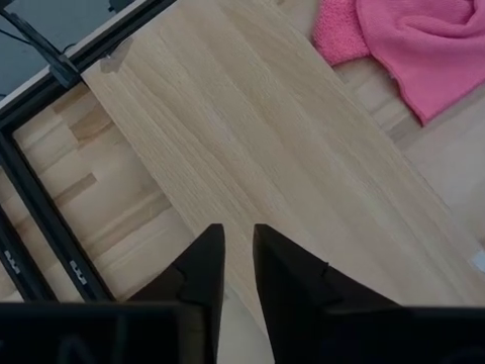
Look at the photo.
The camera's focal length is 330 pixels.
[request] Is the cloth at (x=448, y=41) rightward of where the gripper currently is? Answer yes or no.
[reply] Yes
[request] Moving forward 100 mm along where it's aimed, does the hand stay short of the cloth at (x=448, y=41)? Answer yes or no.
[reply] Yes
